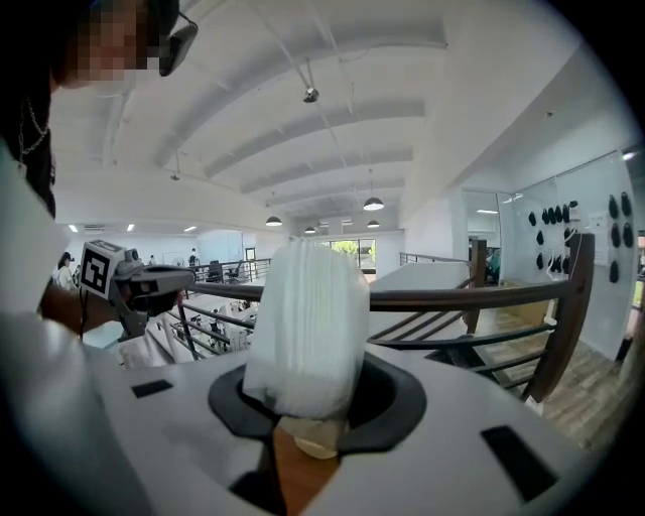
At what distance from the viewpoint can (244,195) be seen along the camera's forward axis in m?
4.66

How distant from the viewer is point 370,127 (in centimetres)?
237.1

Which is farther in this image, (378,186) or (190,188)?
(378,186)

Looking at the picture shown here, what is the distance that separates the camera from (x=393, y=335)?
67.51 inches

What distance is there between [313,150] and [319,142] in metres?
0.33

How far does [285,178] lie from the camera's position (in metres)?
4.12

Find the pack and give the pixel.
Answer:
[308, 332]

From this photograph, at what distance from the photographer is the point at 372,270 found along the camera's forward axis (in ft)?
23.42

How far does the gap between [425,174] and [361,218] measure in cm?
389.9

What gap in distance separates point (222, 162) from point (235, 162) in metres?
0.49

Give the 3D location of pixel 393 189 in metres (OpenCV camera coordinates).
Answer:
(2.460, -2.509, 4.804)

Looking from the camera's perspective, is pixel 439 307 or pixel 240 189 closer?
pixel 439 307

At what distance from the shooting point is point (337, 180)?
4.53m

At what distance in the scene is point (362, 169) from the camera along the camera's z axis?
12.659ft

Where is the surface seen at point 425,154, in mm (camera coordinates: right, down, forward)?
(2046, -2136, 2348)

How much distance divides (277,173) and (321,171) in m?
1.36

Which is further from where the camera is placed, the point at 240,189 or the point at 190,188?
the point at 240,189

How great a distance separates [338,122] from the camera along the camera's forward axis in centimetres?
224.3
